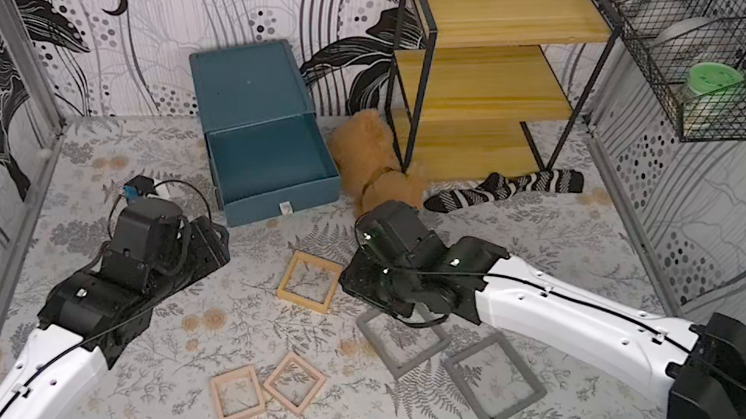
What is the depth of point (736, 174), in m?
0.889
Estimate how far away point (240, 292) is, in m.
0.978
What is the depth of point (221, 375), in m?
0.877
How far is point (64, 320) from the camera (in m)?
0.507
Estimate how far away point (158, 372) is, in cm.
89.3
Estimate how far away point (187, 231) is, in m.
0.679
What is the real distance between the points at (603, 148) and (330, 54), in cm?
63.8
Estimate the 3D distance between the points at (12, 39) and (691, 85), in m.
1.143
